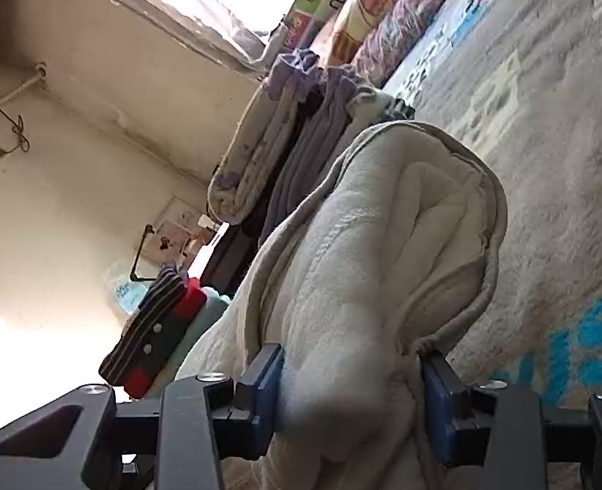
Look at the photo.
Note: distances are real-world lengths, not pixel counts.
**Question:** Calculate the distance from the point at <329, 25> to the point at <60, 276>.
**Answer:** around 1.48 meters

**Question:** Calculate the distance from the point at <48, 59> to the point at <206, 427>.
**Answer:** around 2.95 meters

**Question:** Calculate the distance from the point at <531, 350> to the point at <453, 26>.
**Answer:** around 0.77 meters

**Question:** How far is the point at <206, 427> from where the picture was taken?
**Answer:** around 0.08 meters

